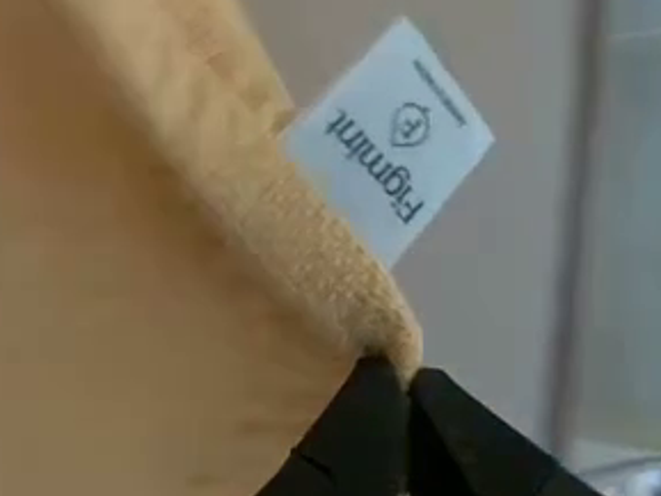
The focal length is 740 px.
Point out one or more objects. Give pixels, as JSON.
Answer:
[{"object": "white label", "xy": [396, 147]}]

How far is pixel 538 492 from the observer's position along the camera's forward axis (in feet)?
0.221

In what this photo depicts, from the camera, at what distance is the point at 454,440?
7.9 cm

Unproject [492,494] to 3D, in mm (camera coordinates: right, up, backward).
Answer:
(15, -23, -67)

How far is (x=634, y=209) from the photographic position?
19.24 inches

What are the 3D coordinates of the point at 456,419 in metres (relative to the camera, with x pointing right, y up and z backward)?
(0.014, -0.020, -0.085)

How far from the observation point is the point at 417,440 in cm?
8.9

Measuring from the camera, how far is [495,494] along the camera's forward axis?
6.7cm

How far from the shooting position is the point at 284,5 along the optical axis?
12.84 inches

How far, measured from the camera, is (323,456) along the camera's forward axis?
7.4 cm

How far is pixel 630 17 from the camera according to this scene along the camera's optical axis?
1.519ft
